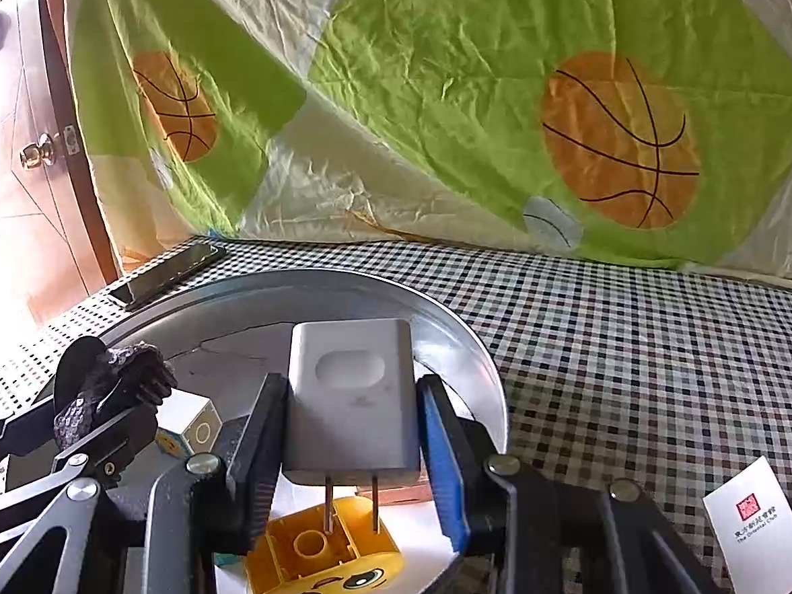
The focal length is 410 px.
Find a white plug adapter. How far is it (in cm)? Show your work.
Position in the image: (350, 430)
Endpoints: (289, 403), (416, 401)
Size in the image = √((416 − 289)² + (403 − 401)²) = 127 px
Physical size ≈ 3.4 cm
Distance from the camera = focal length × physical size / size in the image = 410 × 3.4 / 127 = 11.0 cm
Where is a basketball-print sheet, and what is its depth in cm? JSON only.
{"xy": [601, 38], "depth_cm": 24.8}
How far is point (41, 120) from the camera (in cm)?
57.3
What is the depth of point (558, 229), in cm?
36.8
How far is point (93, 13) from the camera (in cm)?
44.6
